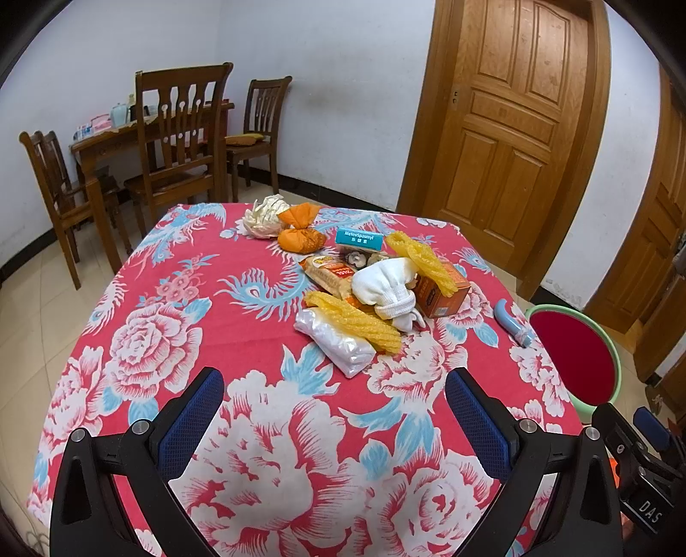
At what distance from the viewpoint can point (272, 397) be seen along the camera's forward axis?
195 mm

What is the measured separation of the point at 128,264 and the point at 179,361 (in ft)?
0.67

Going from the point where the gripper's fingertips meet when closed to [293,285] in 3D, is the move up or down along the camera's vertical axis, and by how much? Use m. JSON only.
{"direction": "up", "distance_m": 0.044}

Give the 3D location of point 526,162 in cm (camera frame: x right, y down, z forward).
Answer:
(107.5, -74.5, 108.5)

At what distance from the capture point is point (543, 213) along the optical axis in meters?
1.16

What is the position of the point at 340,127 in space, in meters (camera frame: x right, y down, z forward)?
(0.018, -1.056, 1.453)

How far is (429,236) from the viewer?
44.5 centimetres

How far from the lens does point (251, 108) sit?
158.7cm

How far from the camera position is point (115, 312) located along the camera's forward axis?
22.5 centimetres

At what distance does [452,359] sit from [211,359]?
231 mm

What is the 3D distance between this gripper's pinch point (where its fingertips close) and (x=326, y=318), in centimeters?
9.4

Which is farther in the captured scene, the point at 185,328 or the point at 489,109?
the point at 489,109

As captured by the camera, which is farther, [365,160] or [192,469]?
[365,160]

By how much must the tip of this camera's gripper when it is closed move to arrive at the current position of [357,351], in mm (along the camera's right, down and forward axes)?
(16, 11, 75)

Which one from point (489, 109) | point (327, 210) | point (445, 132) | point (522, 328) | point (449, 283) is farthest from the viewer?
point (445, 132)

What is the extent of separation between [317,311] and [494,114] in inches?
62.91

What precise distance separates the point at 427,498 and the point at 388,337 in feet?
0.47

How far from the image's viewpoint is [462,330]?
0.906 ft

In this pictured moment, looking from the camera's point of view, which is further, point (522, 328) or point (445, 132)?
point (445, 132)

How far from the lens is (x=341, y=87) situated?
1.28 meters

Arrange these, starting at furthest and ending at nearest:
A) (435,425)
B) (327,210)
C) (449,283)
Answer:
(327,210), (449,283), (435,425)

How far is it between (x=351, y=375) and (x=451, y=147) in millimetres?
1603

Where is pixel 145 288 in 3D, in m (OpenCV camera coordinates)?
(-0.232, -0.005, 0.260)

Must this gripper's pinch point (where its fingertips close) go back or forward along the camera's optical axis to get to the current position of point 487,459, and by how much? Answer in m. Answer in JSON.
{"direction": "back", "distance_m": 0.066}

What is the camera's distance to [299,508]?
132 millimetres

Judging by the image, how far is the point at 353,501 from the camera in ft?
0.46

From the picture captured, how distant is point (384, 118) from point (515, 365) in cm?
150.2
